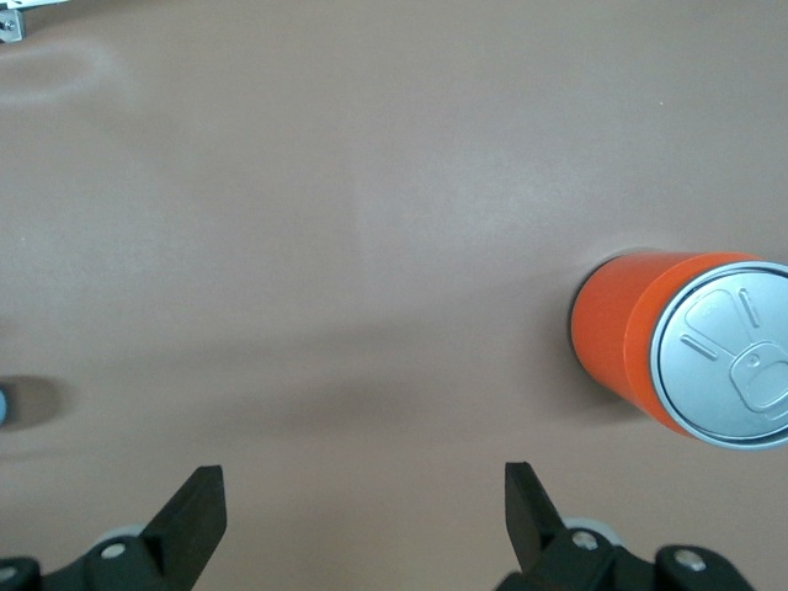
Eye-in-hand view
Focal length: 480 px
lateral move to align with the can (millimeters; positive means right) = +260
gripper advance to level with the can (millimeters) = 245
